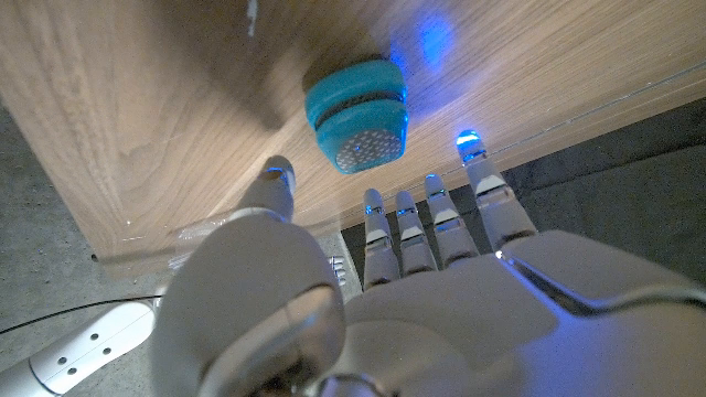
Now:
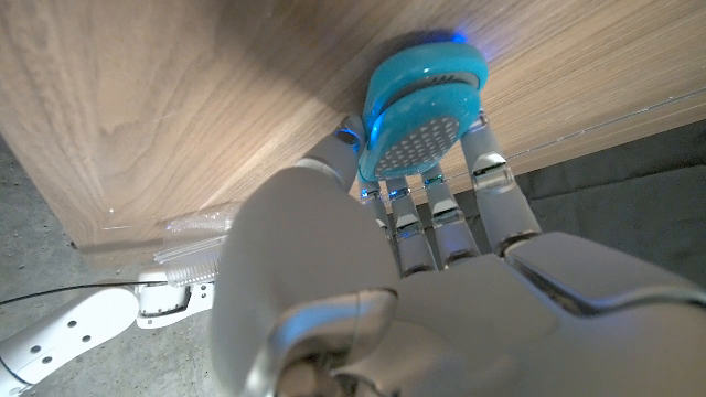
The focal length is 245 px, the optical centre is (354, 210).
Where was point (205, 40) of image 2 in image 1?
[202, 76]
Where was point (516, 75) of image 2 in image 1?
[482, 78]
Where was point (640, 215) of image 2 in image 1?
[641, 199]
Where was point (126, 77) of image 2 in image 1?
[140, 110]
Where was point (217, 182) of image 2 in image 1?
[222, 191]
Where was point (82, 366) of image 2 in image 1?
[106, 372]
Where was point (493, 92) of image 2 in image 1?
[464, 94]
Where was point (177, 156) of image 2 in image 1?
[184, 170]
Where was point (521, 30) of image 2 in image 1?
[473, 42]
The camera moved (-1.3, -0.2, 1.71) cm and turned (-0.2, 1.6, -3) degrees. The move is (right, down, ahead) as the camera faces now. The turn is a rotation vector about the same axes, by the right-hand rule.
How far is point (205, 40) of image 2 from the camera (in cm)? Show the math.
In image 1: (202, 76)
Lens distortion: small, but non-square pixels can throw off triangulation
Depth by eye ≈ 8.3 cm
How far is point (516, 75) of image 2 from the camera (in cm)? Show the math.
In image 1: (482, 78)
Lens distortion: small, but non-square pixels can throw off triangulation
Depth by eye ≈ 14.6 cm
